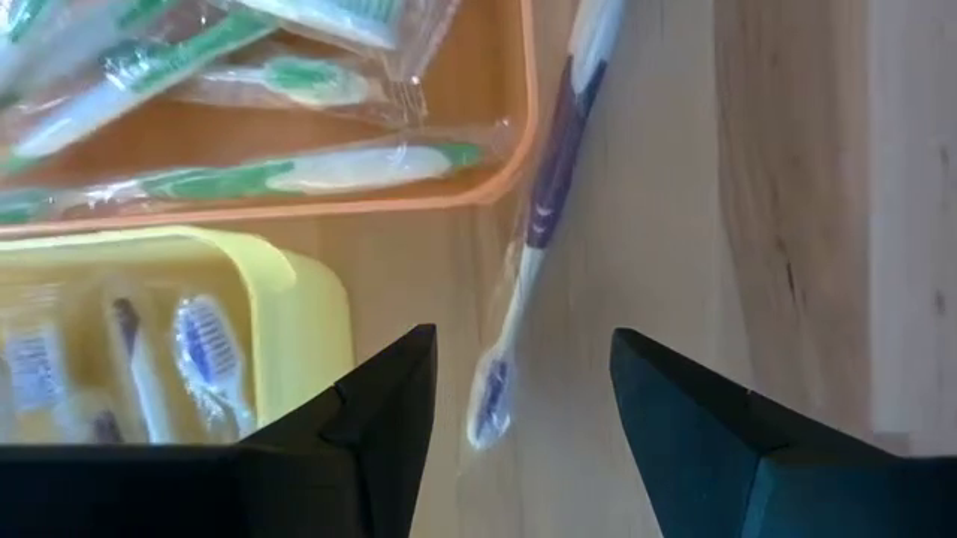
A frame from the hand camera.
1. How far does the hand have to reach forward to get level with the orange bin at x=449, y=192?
7 cm
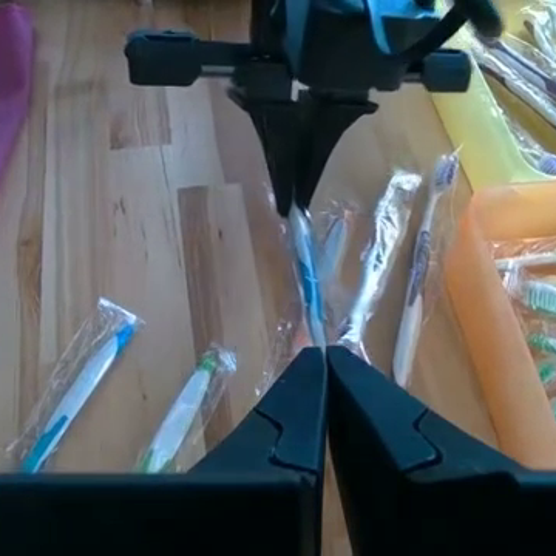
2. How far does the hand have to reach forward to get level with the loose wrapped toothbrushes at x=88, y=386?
14 cm
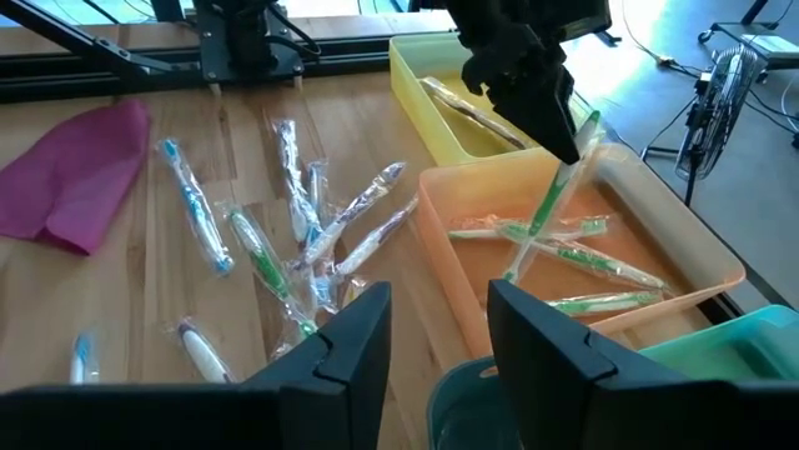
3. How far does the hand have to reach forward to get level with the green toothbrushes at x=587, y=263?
27 cm
